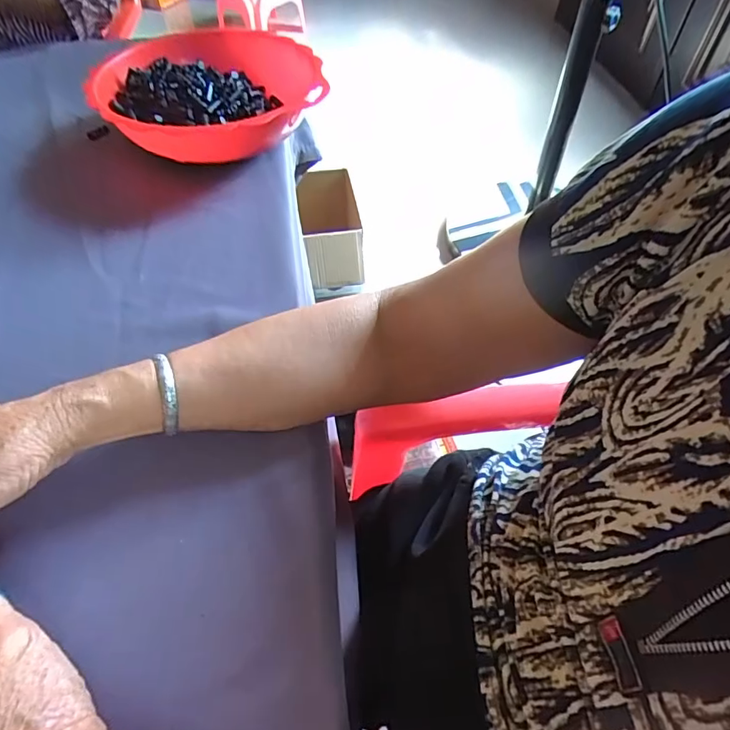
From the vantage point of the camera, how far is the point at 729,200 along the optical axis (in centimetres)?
18.4

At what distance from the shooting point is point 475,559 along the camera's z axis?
0.937ft

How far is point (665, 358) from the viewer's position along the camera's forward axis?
20.6 cm

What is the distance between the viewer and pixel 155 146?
497 millimetres

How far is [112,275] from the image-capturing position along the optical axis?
1.468 feet

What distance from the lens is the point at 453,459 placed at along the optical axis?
420mm

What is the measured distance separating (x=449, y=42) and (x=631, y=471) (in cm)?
237.3

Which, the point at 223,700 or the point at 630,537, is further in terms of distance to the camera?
the point at 223,700

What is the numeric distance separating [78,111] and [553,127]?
906 millimetres

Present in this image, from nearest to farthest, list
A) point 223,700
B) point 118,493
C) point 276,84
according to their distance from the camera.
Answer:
point 223,700, point 118,493, point 276,84

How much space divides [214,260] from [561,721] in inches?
16.42

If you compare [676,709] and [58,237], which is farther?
[58,237]

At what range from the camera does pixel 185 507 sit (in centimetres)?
32.0

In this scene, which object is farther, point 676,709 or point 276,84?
point 276,84

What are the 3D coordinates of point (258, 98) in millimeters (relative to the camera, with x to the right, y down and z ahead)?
(-123, -307, 575)

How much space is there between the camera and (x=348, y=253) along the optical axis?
1088 millimetres

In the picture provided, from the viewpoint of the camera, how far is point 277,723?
0.254 m

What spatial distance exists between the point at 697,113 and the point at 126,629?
0.374 metres

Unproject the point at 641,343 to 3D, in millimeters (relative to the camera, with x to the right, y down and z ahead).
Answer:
(118, -9, 214)

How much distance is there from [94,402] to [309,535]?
15.1 cm

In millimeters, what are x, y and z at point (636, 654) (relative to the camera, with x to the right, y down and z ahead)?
(104, 110, 190)

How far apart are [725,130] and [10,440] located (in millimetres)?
358

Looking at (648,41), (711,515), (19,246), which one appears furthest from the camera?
(648,41)
